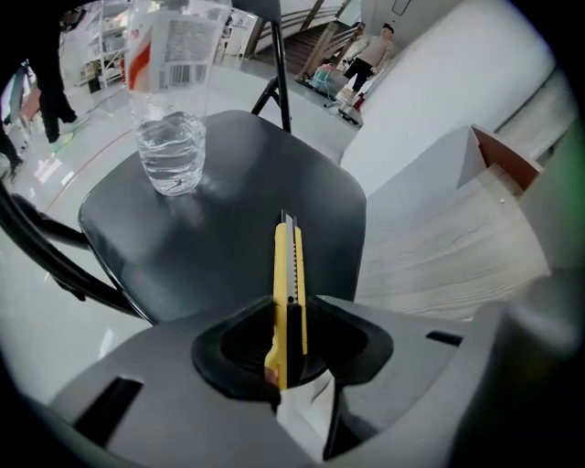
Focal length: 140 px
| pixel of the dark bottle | can't see any dark bottle |
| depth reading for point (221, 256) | 4.7 inches |
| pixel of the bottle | (175, 138) |
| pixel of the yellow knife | (290, 275) |
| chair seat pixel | (229, 239) |
